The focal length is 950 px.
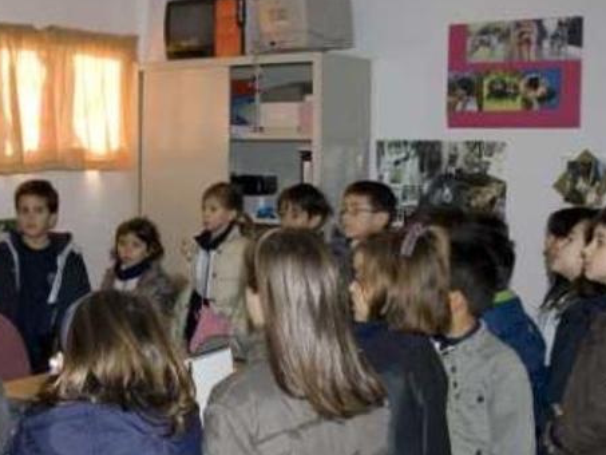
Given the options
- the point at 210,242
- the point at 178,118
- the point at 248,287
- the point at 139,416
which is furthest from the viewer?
the point at 178,118

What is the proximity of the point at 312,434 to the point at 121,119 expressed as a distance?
4142 mm

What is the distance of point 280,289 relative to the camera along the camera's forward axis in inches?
68.8

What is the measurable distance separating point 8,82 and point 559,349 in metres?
3.36

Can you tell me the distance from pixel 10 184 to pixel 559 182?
2.81m

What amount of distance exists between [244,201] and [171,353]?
139 inches

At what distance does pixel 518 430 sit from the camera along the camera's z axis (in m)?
2.23

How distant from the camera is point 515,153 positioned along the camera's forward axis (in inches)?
190

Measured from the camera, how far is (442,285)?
6.90ft

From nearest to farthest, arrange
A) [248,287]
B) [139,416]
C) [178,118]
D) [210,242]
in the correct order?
1. [139,416]
2. [248,287]
3. [210,242]
4. [178,118]

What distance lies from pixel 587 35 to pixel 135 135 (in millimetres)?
2524

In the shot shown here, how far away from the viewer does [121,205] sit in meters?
5.67

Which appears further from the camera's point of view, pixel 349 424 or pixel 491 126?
pixel 491 126

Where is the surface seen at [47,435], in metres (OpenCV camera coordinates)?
(-0.42, 0.34, 1.51)

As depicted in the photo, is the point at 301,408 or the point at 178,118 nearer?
the point at 301,408

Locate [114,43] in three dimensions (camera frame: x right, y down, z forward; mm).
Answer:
(-1090, -1063, 5454)

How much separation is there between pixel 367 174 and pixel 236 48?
3.22 ft

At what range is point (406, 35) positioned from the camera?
5.08 m

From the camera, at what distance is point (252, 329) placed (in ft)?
6.51

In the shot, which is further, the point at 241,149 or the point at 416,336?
the point at 241,149

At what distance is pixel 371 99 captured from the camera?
521 cm

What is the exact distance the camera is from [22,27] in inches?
194

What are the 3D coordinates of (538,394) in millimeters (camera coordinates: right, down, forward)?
(659, 469, 2719)
